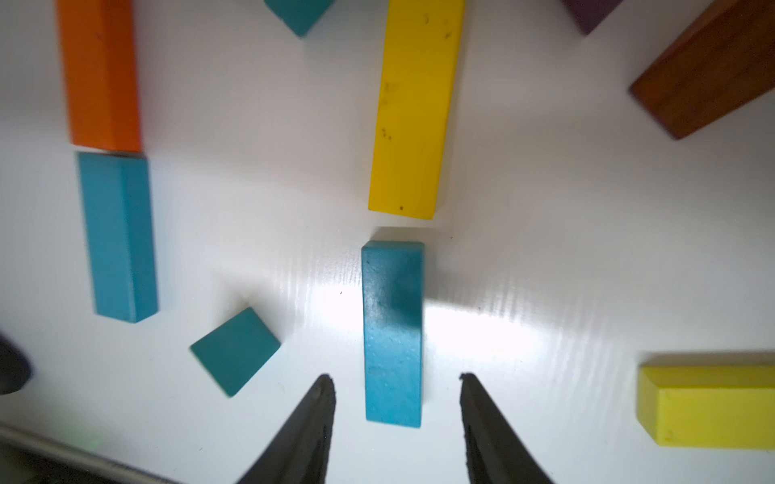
The image puts the teal bar at x=114, y=177 at a depth of 146 mm.
At full length, the teal bar at x=114, y=177 measures close to 88 mm.
Seen from the camera, the yellow bar at x=424, y=22 lies at a depth of 109 mm.
